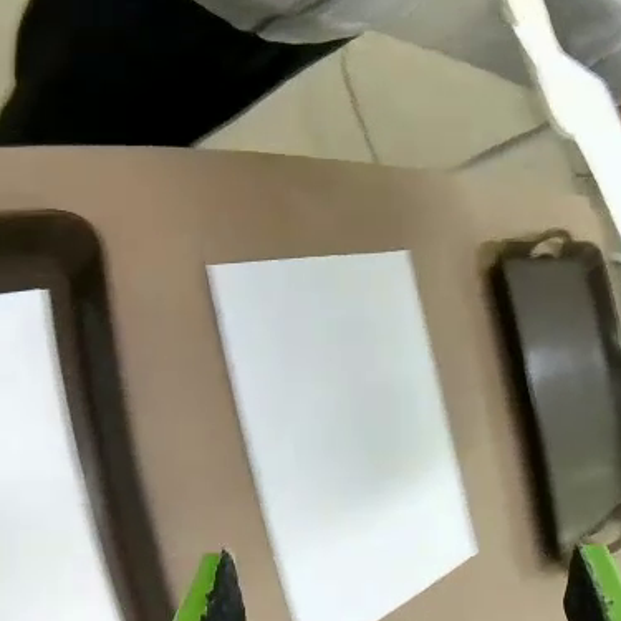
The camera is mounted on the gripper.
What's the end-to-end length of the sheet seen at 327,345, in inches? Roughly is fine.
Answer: 12 in.
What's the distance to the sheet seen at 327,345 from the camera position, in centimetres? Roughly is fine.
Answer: 47 cm.
